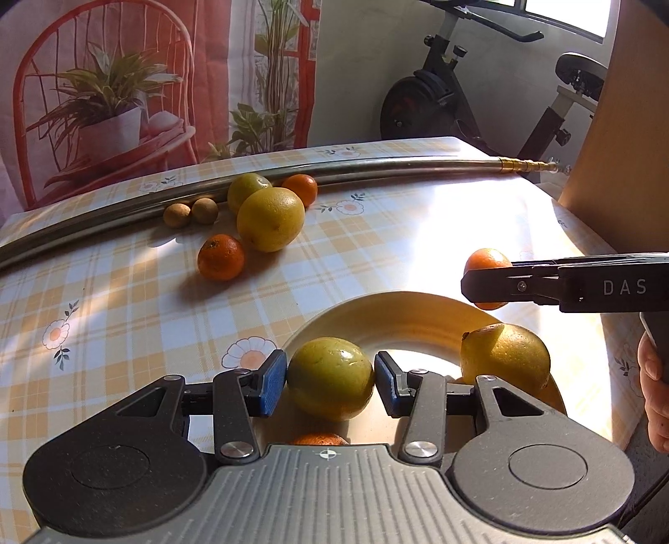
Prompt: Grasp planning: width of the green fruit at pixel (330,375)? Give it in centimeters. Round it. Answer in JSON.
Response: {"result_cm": 4}

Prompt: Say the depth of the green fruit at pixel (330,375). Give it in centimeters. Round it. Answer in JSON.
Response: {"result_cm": 13}

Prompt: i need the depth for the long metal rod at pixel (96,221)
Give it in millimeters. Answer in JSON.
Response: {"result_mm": 261}

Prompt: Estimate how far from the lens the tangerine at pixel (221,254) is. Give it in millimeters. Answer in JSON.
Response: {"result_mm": 228}

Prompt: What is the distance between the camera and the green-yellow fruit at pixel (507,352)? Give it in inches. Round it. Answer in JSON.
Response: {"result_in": 6}

